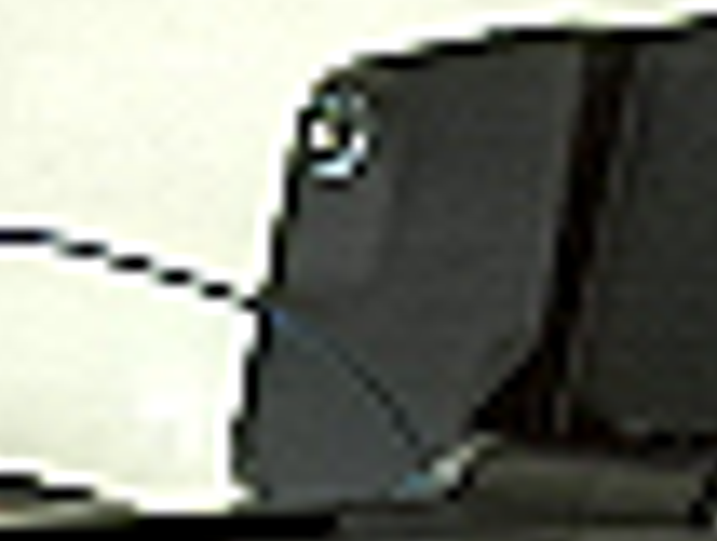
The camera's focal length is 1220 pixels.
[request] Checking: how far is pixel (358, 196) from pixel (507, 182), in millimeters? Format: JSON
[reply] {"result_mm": 116}
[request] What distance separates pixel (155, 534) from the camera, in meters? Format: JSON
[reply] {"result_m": 0.336}
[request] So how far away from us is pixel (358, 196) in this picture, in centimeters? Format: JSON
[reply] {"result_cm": 76.3}
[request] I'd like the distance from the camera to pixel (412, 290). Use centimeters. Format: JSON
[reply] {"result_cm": 71.3}
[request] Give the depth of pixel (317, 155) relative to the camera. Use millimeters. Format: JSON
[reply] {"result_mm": 786}
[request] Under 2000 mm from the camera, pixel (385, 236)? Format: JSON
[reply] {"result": true}
